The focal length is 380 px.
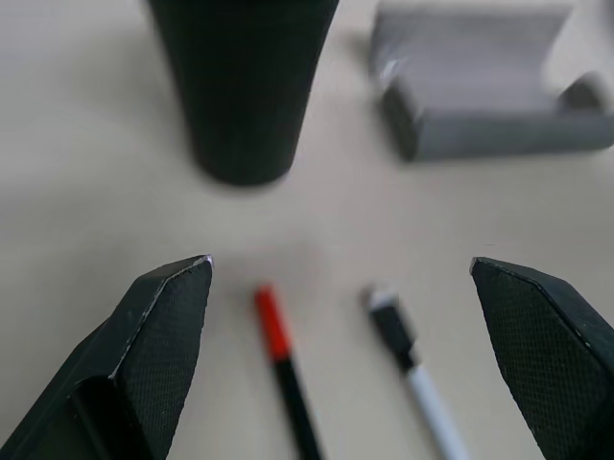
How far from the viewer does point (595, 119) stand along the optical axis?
0.243 m

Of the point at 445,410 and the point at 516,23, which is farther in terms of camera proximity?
the point at 516,23

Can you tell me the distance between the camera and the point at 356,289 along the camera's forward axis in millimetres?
182

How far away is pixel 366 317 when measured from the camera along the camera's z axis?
176mm

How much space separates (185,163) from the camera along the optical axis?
204 mm

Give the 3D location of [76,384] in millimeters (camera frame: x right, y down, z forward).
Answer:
(-35, 23, 56)

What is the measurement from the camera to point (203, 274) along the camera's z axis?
97 mm

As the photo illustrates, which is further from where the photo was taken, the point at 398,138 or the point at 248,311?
the point at 398,138

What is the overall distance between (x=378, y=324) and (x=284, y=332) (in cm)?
4.3

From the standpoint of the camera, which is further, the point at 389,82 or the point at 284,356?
the point at 389,82

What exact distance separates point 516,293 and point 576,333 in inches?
0.73

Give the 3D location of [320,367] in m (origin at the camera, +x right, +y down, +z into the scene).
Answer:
(0.005, 0.058, 0.163)

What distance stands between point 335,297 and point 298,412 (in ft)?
0.173

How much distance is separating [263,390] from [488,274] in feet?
0.339

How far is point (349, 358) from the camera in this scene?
167 millimetres

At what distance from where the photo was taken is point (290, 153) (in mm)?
204

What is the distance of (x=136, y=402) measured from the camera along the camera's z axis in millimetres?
60

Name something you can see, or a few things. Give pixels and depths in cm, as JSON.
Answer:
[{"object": "markers", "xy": [273, 326], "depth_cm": 16.5}]
